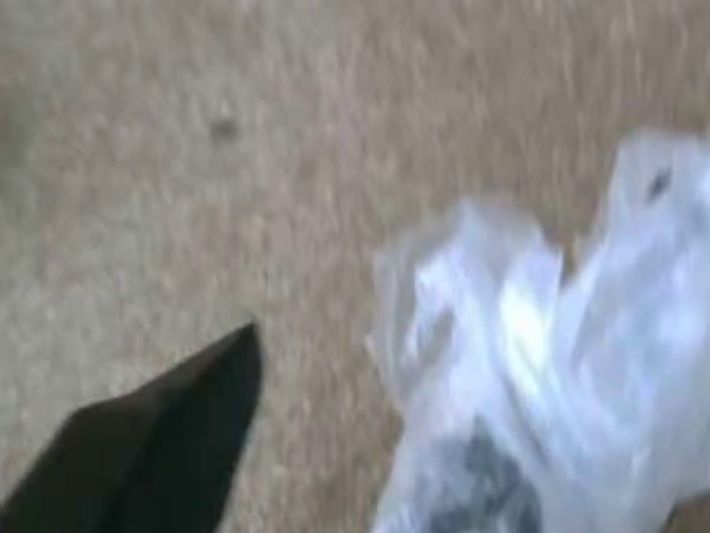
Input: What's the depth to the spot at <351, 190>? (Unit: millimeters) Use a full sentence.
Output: The spot at <351, 190> sits 254 millimeters from the camera.
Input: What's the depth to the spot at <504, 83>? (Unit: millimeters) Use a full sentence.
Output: The spot at <504, 83> sits 252 millimeters from the camera.
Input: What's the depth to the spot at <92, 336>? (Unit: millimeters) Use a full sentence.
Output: The spot at <92, 336> sits 265 millimeters from the camera.
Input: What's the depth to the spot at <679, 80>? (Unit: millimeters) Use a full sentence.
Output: The spot at <679, 80> sits 230 millimeters from the camera.
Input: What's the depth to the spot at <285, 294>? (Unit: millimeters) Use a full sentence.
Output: The spot at <285, 294> sits 246 millimeters from the camera.
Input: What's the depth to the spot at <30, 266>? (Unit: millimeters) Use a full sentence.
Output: The spot at <30, 266> sits 287 millimeters from the camera.
